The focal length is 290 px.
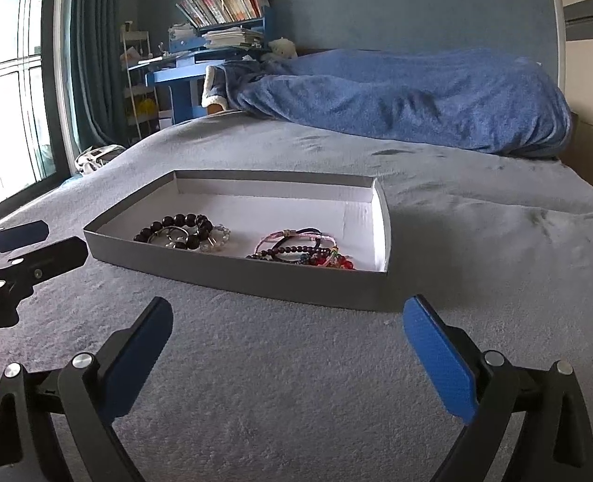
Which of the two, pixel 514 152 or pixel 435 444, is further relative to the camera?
pixel 514 152

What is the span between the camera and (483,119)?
701 millimetres

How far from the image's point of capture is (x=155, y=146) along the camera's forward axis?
2.081 feet

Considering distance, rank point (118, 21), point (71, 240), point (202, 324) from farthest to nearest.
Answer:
point (118, 21), point (202, 324), point (71, 240)

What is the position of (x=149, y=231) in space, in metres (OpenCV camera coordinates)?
(-0.162, -0.009, 0.288)

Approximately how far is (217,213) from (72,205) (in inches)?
10.81

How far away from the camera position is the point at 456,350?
0.073 metres

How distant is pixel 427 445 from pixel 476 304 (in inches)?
5.13

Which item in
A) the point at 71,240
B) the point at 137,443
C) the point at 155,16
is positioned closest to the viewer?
the point at 137,443

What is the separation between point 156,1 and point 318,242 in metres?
2.541

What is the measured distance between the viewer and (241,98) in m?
0.984

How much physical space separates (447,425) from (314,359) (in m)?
0.093

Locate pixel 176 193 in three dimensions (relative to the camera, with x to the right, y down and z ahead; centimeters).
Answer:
(-18.0, -6.9, 40.2)

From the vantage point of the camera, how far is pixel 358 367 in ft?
0.536

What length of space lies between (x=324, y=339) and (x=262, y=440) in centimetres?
8.1

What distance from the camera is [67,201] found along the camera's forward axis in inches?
14.83

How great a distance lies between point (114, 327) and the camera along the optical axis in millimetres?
181

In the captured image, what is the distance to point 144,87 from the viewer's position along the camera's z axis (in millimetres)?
1812

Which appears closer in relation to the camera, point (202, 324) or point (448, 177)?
point (202, 324)

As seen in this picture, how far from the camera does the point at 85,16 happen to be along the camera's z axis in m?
1.083

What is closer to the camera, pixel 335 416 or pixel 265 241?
pixel 335 416

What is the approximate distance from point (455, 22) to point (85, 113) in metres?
2.472

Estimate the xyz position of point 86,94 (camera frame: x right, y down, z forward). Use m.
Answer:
(-1.414, -0.962, 1.369)
